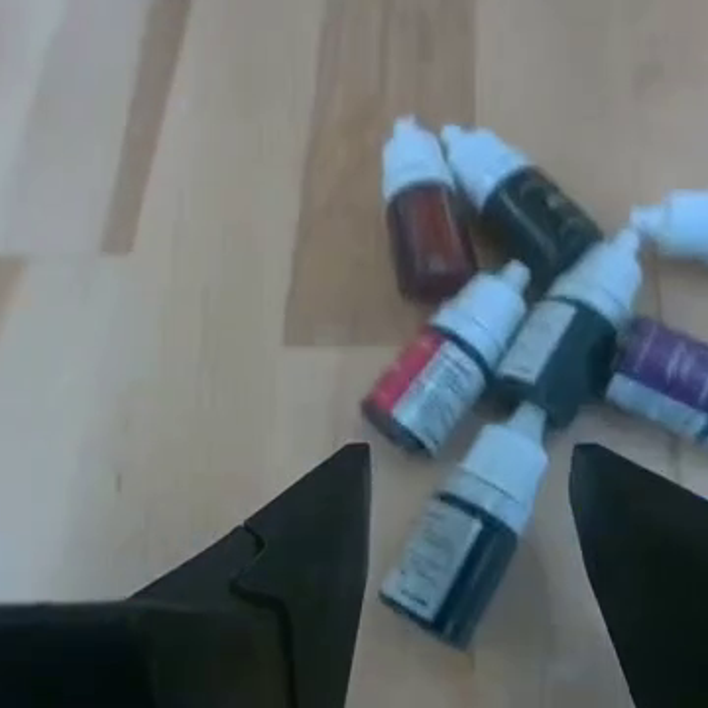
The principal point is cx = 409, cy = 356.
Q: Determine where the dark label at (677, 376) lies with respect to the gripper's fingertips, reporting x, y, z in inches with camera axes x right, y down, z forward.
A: [1.6, -0.6, 0.6]
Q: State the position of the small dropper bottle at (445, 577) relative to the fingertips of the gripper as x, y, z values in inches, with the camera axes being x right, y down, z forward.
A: [-0.2, 0.8, 0.2]
